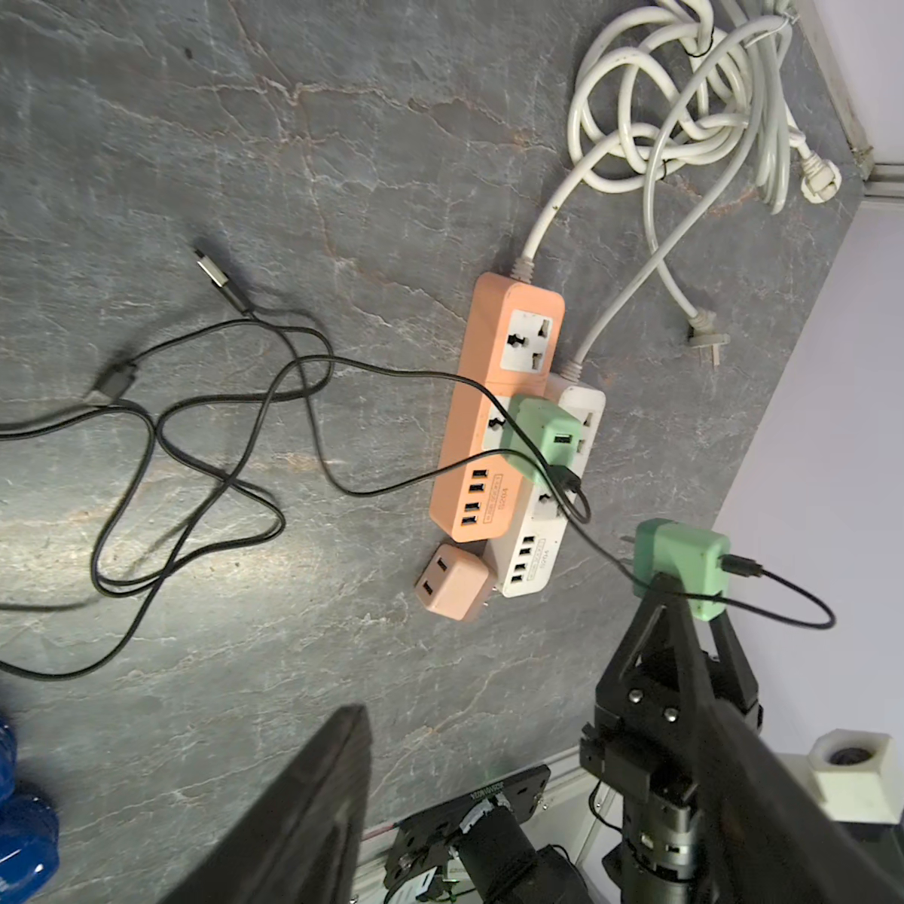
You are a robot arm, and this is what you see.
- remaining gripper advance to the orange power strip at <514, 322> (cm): 23
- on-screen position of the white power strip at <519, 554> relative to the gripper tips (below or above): above
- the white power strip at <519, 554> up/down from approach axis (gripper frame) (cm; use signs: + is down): 15
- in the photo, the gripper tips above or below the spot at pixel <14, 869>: above
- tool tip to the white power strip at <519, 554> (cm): 28
